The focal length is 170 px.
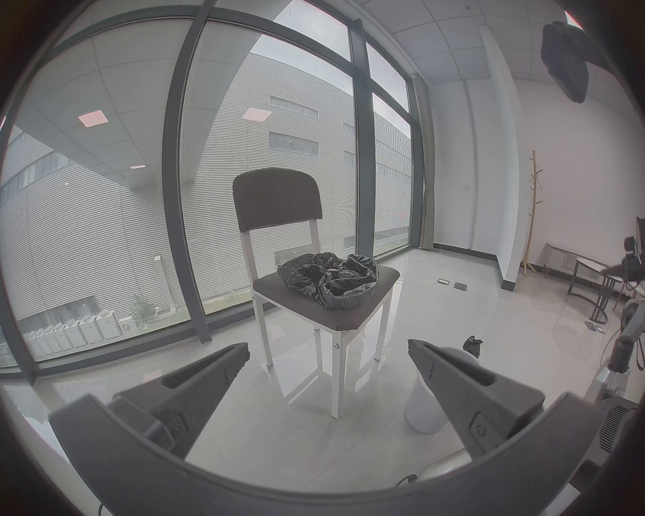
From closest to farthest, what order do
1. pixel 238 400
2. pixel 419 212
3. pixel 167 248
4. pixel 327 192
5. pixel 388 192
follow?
1. pixel 238 400
2. pixel 167 248
3. pixel 327 192
4. pixel 388 192
5. pixel 419 212

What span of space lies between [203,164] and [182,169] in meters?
0.12

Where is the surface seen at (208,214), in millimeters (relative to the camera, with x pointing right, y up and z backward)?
(-609, 240, -819)

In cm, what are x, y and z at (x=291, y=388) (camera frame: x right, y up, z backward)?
(-11.8, -50.8, -57.9)

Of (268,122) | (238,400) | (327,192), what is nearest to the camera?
(238,400)

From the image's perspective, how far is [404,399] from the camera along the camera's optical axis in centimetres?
50.3

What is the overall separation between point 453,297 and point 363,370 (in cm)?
102.1

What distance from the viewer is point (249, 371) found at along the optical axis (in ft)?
2.11

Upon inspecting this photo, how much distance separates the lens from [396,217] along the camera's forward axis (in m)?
2.23

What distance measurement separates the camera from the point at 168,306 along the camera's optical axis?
0.74 meters

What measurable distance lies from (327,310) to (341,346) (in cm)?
9.0

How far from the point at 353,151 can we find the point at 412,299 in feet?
4.56

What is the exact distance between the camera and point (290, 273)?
0.45 meters

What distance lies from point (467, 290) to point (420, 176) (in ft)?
6.25

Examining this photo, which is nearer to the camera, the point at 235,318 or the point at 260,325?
the point at 260,325

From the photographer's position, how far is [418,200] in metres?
2.45

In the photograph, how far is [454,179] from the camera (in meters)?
2.19

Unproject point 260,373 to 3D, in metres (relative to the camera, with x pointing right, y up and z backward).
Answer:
(-0.262, -0.490, -0.636)

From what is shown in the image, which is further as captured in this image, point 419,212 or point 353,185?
point 419,212

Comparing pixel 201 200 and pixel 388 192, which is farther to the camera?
pixel 388 192

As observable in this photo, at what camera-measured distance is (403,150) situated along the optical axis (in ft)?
6.86

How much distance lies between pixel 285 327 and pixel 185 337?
58.0 cm

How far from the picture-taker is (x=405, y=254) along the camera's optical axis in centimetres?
231.4
